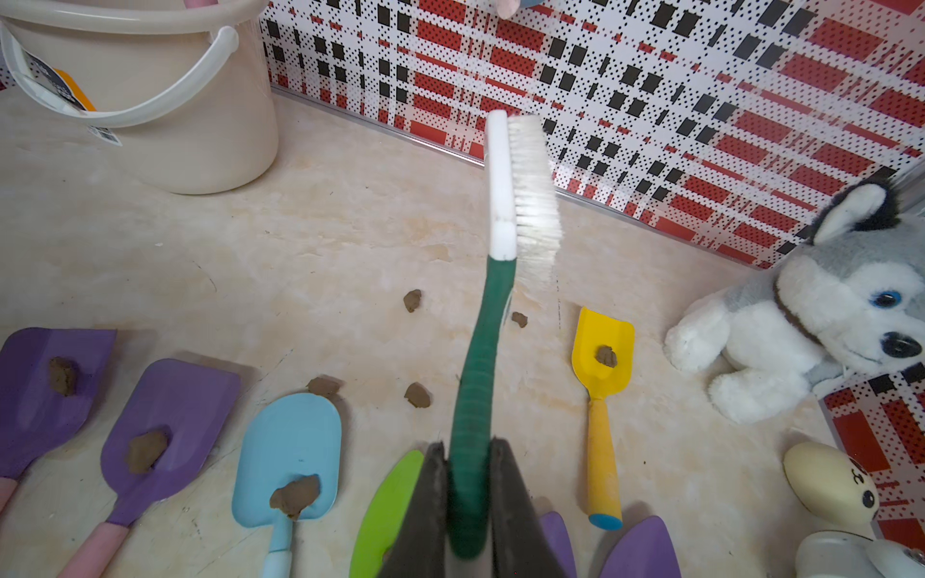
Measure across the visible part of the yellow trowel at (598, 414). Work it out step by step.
Actual size ~ 19.9 cm
Opposite edges: (591, 522), (605, 316)
Size in pixels = sqrt((605 - 591)**2 + (522 - 316)**2) = 206 px
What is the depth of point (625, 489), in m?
0.299
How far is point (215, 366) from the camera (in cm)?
28.7
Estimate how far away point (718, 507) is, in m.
0.307
